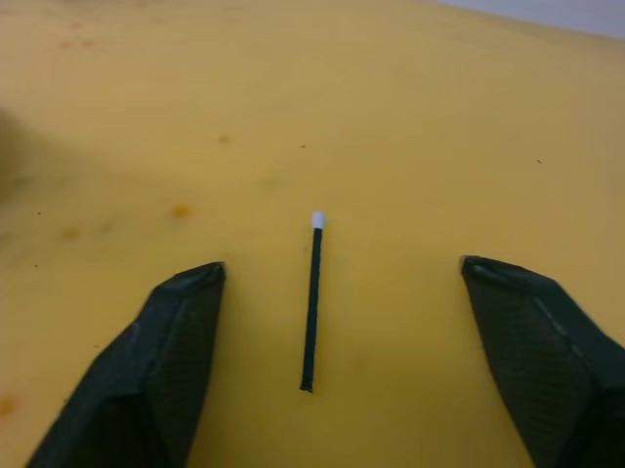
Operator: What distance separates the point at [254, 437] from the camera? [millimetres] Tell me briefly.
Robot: Somewhere near 78 mm.
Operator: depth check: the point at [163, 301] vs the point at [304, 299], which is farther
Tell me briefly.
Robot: I'd go with the point at [304, 299].
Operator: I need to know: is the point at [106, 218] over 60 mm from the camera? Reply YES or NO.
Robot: YES
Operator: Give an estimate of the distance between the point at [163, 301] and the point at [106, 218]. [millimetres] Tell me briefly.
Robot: Roughly 56 mm in a straight line.
